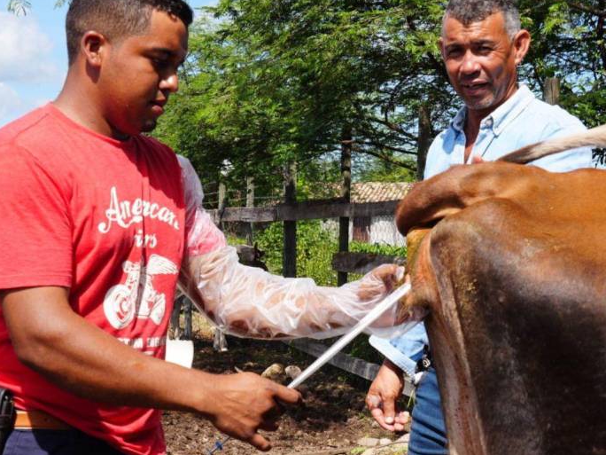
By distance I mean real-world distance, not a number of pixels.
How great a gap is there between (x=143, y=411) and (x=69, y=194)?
2.15 ft

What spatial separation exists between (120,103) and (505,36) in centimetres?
156

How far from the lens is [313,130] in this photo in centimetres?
739

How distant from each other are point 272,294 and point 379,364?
16.0 feet

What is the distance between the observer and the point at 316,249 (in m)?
10.3

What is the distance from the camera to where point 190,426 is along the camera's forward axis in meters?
6.98

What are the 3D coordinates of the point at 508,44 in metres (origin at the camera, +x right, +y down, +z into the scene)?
(0.77, -0.69, 3.09)

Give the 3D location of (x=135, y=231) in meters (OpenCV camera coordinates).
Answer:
(-0.46, 0.01, 2.25)

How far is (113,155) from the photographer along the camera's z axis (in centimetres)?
229

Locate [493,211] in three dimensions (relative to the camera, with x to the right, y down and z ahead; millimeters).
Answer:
(361, -30, 1565)

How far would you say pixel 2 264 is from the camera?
195cm

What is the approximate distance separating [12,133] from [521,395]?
1402mm

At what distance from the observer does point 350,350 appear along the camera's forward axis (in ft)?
27.2

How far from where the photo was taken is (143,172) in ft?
7.81

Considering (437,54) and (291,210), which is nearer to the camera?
(437,54)

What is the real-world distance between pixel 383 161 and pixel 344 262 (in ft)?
4.57

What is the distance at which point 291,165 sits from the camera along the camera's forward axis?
28.2 ft

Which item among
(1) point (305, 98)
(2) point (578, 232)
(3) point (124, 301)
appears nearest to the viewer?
(2) point (578, 232)

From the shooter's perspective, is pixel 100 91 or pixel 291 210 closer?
pixel 100 91

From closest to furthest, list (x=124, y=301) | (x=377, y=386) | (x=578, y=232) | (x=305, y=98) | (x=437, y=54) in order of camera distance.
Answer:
(x=578, y=232)
(x=124, y=301)
(x=377, y=386)
(x=437, y=54)
(x=305, y=98)

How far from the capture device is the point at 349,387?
807 cm

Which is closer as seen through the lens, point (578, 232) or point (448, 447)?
point (578, 232)

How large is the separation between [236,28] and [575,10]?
294 cm
